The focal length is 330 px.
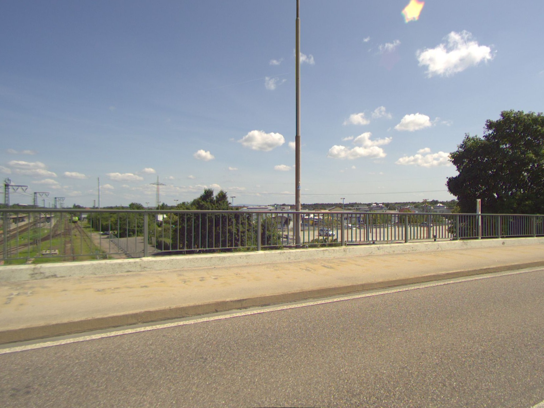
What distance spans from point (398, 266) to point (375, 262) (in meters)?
0.51

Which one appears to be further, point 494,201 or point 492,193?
point 492,193

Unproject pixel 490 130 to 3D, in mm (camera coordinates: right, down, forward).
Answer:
(15319, -4949, 22761)

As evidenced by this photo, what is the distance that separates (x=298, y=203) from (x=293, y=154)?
1.25m

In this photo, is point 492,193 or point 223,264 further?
point 492,193

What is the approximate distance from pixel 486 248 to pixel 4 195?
60.5 m

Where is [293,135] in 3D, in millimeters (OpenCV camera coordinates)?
(582, -1722, 8751)

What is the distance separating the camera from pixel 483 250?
9809mm

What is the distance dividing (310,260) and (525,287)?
164 inches

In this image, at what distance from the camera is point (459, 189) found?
2331 centimetres

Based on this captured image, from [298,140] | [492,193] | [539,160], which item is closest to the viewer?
[298,140]

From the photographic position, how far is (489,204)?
22.7 meters

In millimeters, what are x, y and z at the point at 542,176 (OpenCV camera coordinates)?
(17299, -1669, 20674)

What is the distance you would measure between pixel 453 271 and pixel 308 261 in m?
3.14

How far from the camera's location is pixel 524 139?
2090 cm

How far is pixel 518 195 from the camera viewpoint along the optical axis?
20.4 meters

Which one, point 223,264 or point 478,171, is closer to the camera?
point 223,264

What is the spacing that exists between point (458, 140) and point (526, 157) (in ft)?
16.1

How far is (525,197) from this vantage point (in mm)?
20316

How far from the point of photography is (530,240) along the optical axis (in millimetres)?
12973

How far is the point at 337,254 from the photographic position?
8633 millimetres

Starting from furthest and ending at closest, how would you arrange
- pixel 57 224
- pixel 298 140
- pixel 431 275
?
pixel 298 140, pixel 431 275, pixel 57 224

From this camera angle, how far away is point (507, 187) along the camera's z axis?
2150 cm
